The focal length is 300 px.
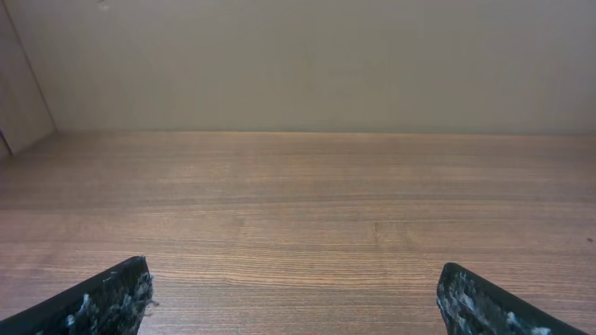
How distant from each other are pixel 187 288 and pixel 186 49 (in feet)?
1.483

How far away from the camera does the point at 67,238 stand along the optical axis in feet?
1.166

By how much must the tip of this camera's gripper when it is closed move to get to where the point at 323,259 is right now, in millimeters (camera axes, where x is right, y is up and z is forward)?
(28, -64, 231)

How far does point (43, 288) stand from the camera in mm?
294

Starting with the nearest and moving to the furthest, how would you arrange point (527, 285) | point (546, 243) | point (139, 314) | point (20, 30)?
point (139, 314) → point (527, 285) → point (546, 243) → point (20, 30)

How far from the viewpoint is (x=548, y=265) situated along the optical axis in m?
0.315

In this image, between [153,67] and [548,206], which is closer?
[548,206]

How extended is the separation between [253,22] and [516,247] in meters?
0.522

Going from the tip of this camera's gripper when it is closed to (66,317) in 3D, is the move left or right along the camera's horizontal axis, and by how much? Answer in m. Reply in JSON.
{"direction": "left", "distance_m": 0.047}

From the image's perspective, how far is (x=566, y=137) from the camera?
600 mm

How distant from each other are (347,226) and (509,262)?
0.577ft

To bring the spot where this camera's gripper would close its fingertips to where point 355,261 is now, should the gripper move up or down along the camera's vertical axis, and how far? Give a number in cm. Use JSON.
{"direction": "down", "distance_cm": 6.7}

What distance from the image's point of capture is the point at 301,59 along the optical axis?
0.569m

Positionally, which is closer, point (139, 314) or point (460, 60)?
point (139, 314)

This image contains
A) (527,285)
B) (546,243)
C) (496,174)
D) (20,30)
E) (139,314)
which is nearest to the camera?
(139,314)

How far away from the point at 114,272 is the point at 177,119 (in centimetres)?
61.2

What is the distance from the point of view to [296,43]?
55.5 cm

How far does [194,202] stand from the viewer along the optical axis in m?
0.418

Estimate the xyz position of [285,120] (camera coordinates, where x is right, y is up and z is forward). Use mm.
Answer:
(-27, 100, 630)

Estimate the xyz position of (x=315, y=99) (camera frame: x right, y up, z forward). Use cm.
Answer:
(3.4, 13.9, 60.5)

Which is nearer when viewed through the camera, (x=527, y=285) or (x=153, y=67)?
(x=527, y=285)

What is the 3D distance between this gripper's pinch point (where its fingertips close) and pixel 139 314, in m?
0.048

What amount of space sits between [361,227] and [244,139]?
1.060ft

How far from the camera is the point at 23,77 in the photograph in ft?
1.887

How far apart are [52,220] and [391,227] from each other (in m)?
0.433

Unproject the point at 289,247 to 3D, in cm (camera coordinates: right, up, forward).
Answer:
(-1.0, -8.9, 34.3)

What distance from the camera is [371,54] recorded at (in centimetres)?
55.8
